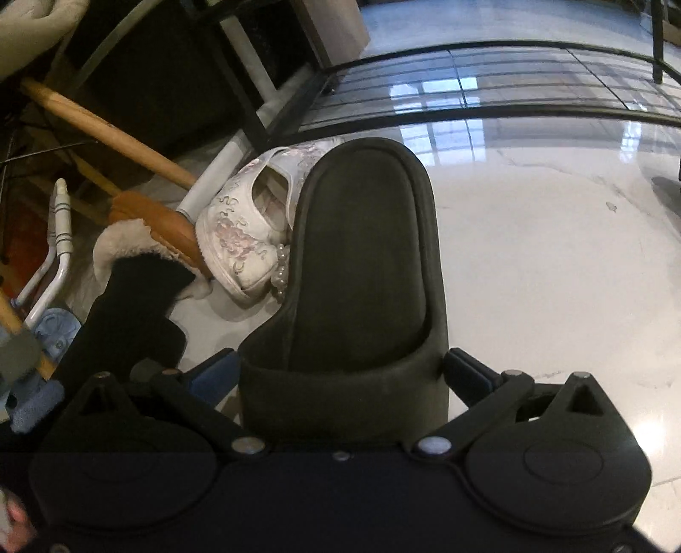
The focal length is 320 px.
Give me the depth of the point at (415, 297).

14 cm.

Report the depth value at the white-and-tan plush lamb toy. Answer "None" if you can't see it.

None

Can you see a brown fur-lined slipper? Reply YES or NO.

YES.

So how far away from us is the wooden leg at (97, 127) in this picture? Answer "None" if you can't see it.

29 cm.

Find a black slide slipper. Give the pixel, then the depth in centimetres. Answer "None" if you can't see it.

(361, 255), 16 cm

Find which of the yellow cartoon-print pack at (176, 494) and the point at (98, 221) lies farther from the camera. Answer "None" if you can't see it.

None

Find a black metal shoe rack. Give the pixel, then the depth in centimetres. Answer "None" if you can't see it.

(468, 109), 30 cm

